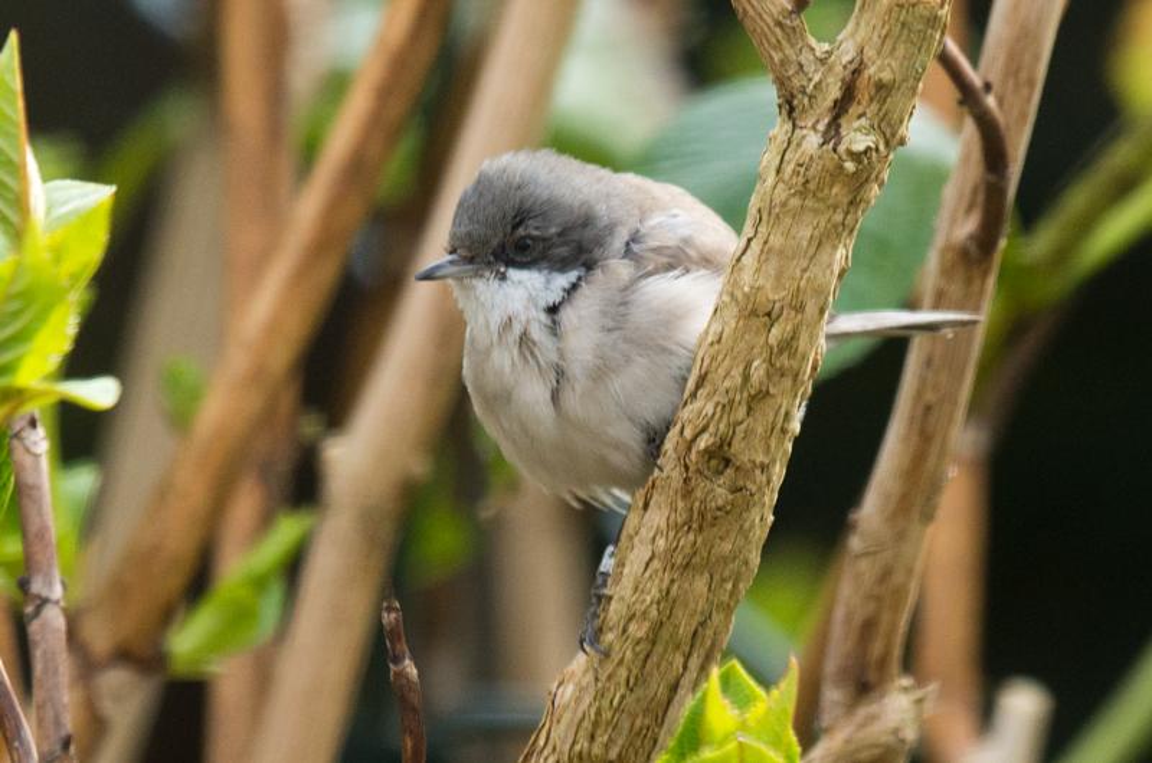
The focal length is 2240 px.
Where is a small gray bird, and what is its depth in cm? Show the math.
Pixel: (594, 315)
Edge pixels: (442, 259), (965, 324)
Size in the image = sqrt((965 - 442)^2 + (324 - 259)^2) = 527 px
Real size ≈ 11.5 cm
Depth = focal length * real size / size in the image = 2240 * 11.5 / 527 = 48.9 cm
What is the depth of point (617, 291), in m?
0.483
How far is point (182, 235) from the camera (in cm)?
61.1
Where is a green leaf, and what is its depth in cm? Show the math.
Pixel: (735, 161)
Edge pixels: (671, 121), (925, 248)
Size in the image = sqrt((925 - 671)^2 + (248 - 121)^2) = 284 px
Real size ≈ 6.2 cm
Depth = focal length * real size / size in the image = 2240 * 6.2 / 284 = 48.9 cm
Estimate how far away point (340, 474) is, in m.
0.487
